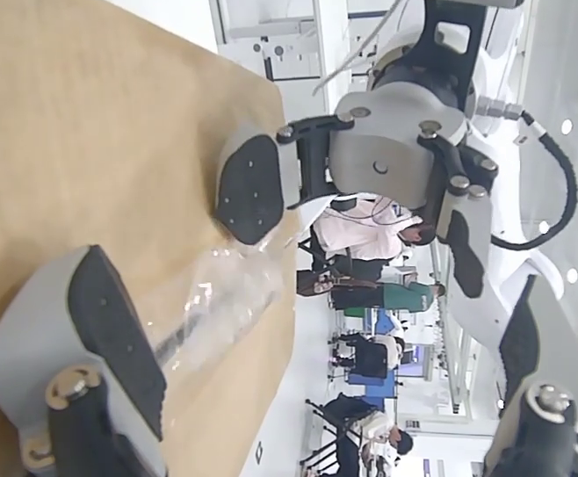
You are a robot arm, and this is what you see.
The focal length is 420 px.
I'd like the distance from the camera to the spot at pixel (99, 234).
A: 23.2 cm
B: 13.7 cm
B
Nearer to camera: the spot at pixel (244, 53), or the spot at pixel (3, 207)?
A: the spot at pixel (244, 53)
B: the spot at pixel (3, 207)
B
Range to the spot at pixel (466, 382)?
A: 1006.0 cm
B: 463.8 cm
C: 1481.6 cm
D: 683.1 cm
D
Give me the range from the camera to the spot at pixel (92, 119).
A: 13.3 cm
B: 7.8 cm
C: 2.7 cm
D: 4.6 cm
A
